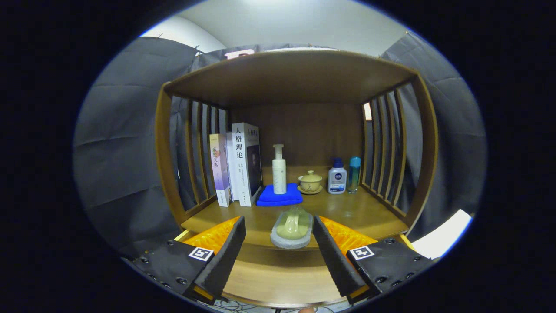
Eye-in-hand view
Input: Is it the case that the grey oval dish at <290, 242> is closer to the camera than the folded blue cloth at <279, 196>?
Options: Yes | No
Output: Yes
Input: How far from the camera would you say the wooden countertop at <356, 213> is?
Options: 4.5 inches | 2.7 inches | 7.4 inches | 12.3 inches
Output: 12.3 inches
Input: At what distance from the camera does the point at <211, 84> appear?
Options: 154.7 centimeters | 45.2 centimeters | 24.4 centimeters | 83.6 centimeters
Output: 24.4 centimeters
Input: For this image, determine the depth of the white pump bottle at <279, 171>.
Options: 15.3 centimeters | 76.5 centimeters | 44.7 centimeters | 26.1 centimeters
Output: 44.7 centimeters
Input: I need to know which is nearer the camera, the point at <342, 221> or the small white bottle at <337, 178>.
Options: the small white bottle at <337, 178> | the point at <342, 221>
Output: the point at <342, 221>
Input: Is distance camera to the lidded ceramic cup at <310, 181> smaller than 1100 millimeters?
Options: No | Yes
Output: Yes
